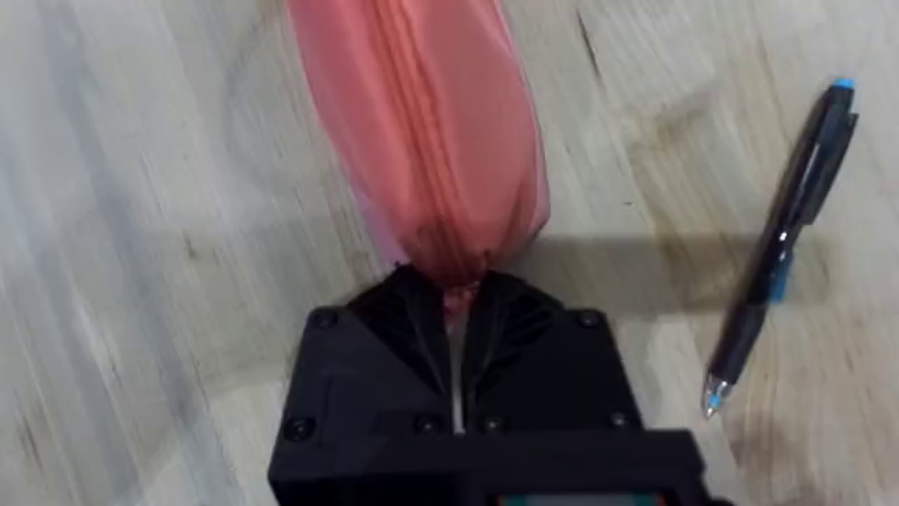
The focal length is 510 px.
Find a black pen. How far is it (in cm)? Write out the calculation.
Pixel: (777, 267)
Endpoints: (706, 415), (850, 79)
Span in pixels = √((850 - 706)² + (415 - 79)²) = 366 px
Actual span ≈ 14.9 cm
Depth = focal length × actual span / span in pixels = 510 × 14.9 / 366 = 20.8 cm
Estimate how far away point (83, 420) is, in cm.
26.8
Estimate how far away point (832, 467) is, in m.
0.219
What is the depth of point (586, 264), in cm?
22.8
